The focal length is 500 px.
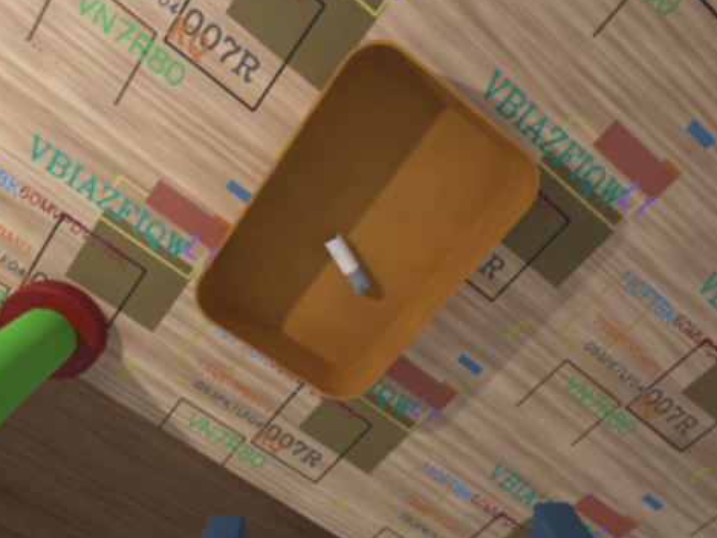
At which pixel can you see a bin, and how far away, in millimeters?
(387, 211), 409 millimeters

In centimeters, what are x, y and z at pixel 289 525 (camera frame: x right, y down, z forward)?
(-22.9, 84.8, 158.4)

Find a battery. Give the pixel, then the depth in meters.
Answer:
(347, 263), 0.406 meters

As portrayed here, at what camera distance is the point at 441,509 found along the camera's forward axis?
0.51m

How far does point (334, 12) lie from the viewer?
36.8 cm

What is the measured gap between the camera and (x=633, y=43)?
384 mm

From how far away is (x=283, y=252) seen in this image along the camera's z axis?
0.42 m

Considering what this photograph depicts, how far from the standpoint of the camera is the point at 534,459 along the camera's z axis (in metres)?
0.49

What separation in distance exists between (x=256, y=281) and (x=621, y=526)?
0.45 metres

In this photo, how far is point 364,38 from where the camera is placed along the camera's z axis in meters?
0.37

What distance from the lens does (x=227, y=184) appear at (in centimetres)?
40.0

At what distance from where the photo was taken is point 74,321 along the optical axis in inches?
16.07

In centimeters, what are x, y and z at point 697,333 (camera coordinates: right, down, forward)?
(29.8, 5.9, 45.8)

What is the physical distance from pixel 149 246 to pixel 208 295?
0.07 m
